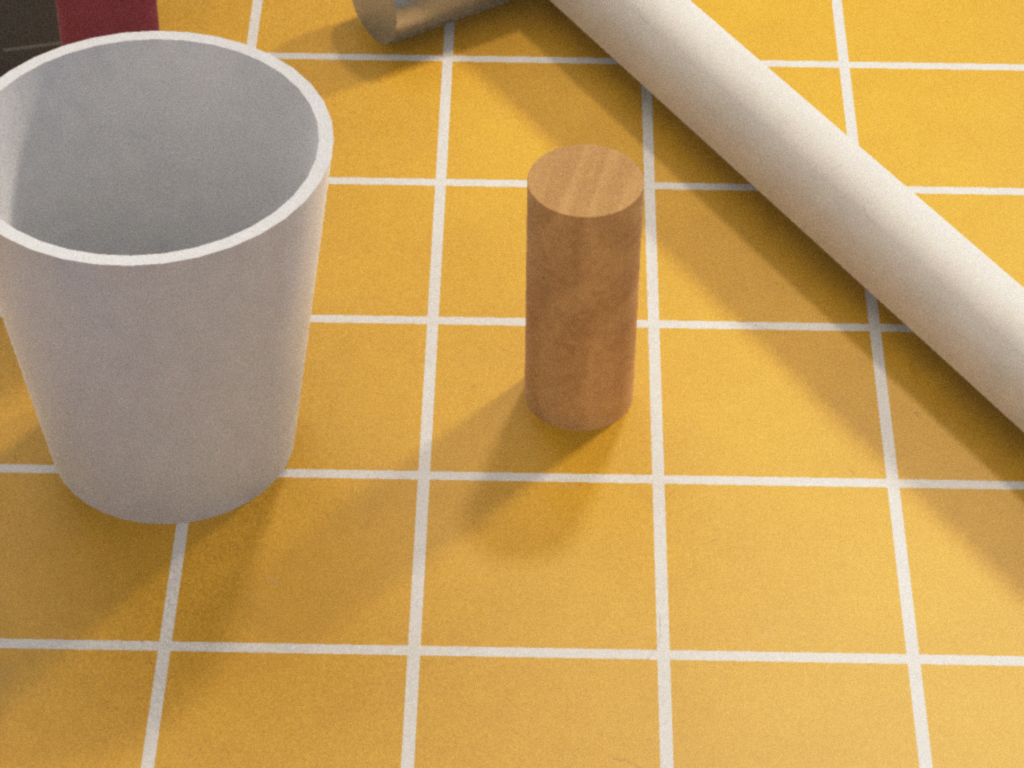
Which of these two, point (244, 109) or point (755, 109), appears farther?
point (755, 109)

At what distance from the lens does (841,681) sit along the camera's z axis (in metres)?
0.591

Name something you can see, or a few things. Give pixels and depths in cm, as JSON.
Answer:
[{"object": "cylinder", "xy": [582, 285], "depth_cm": 61.7}]

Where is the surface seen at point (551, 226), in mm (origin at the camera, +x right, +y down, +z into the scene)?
(9, -34, 609)

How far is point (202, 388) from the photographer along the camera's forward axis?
0.591m

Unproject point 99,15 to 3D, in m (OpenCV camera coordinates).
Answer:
(-0.094, -0.084, 0.645)

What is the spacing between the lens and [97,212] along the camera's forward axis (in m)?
0.633

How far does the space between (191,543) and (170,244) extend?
0.071m

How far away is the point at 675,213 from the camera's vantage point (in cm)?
70.5

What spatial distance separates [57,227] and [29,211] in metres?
0.011

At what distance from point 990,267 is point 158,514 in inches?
7.84

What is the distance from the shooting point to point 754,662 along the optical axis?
595 millimetres

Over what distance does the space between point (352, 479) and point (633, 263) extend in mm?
80

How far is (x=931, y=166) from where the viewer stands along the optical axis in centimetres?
72.0

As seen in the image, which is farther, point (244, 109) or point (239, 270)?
point (244, 109)

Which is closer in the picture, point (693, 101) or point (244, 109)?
point (244, 109)

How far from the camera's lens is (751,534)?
0.623m

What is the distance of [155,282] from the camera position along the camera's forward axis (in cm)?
56.2
